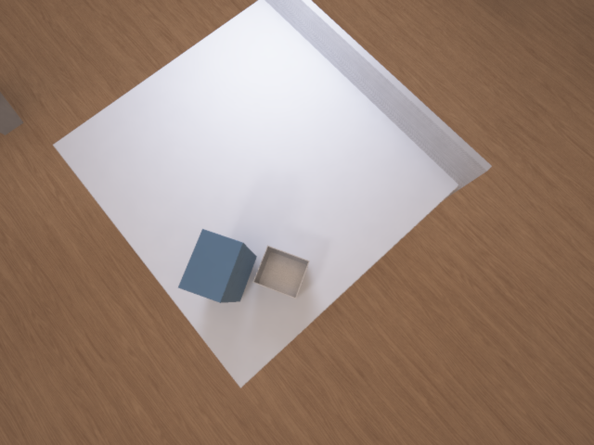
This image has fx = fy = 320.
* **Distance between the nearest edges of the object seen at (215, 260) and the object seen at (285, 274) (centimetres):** 2.8 cm
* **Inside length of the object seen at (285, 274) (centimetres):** 11.1 cm
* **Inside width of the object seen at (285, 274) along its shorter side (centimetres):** 9.6 cm
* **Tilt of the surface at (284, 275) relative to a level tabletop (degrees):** 0 deg
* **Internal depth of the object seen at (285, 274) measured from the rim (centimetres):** 9.5 cm
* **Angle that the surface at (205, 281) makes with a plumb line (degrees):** 90 deg
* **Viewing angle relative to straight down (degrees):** 13 deg
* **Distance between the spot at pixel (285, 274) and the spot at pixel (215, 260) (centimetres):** 27.6 cm
